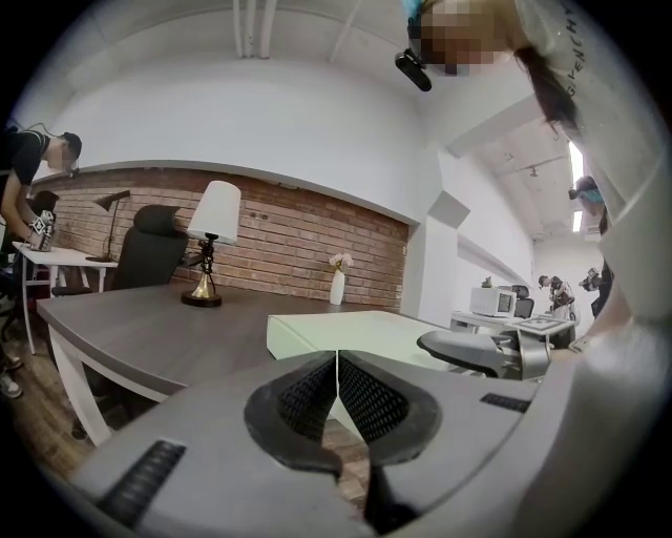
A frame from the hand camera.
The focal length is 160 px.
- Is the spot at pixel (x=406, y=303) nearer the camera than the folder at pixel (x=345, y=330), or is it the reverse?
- I'd say the folder at pixel (x=345, y=330).
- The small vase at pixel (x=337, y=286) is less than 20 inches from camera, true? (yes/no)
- No
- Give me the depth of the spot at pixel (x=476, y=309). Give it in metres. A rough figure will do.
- About 1.13 metres.
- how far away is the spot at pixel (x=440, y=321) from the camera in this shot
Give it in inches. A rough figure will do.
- I'd estimate 42 inches.
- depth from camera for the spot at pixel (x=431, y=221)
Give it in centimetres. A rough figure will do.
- I'd estimate 106 centimetres.
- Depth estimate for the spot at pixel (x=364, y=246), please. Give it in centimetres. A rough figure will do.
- About 109 centimetres.
